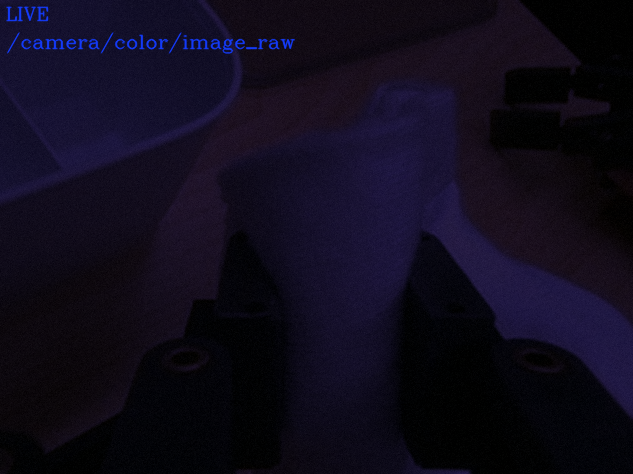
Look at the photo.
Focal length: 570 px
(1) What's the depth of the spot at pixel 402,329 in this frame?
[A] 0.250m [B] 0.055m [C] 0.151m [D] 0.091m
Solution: [D]
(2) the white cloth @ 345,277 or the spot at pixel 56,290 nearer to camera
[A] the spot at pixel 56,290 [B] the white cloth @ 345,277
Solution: [B]
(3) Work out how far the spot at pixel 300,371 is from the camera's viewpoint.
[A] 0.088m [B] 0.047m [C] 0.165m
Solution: [A]
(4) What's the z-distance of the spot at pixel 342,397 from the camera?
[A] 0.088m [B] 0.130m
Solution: [A]
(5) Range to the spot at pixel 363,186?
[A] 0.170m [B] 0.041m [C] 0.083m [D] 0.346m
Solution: [C]
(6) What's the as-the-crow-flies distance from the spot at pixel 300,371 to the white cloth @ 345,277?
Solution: 0.017m
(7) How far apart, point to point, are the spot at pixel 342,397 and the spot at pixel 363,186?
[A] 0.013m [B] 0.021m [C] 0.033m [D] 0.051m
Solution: [C]
